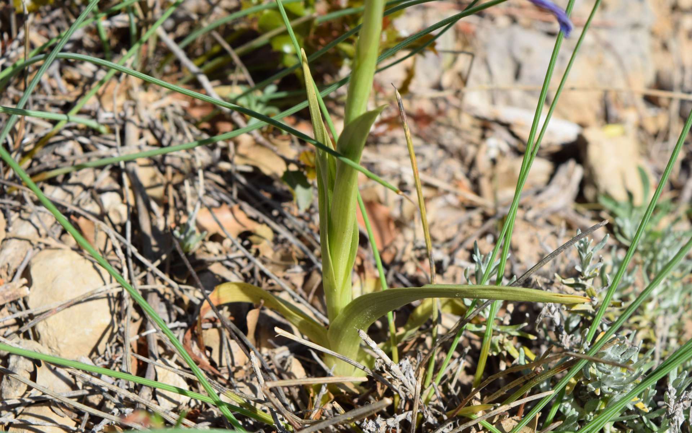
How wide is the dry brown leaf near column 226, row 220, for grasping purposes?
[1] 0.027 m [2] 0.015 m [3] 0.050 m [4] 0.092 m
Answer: [2]
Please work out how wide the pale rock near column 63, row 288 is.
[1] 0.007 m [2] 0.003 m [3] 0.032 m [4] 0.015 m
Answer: [3]
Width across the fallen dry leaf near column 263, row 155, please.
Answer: 0.013 m
